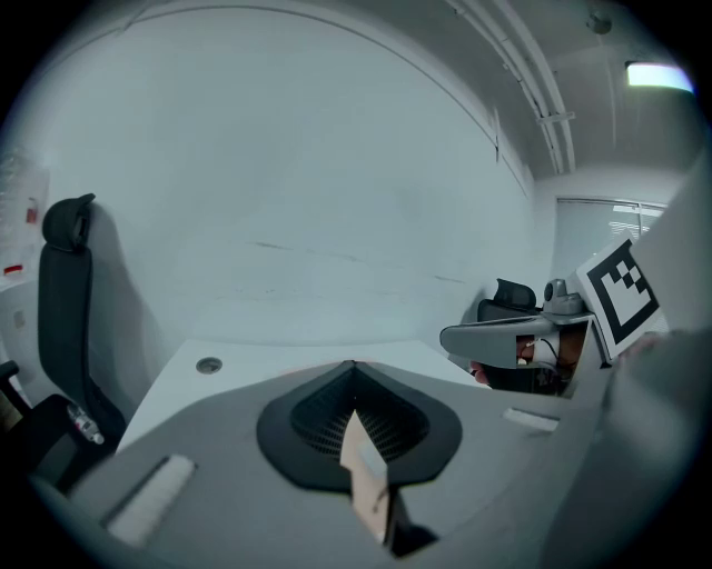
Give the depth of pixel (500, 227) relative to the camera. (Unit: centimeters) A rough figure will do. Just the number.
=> 98
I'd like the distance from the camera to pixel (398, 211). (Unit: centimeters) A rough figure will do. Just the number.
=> 60
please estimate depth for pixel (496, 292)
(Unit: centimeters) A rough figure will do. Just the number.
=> 86
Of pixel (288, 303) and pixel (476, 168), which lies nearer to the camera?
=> pixel (288, 303)
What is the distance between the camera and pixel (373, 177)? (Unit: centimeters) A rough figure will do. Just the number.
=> 53
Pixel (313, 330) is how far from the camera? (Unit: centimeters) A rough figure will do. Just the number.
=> 55
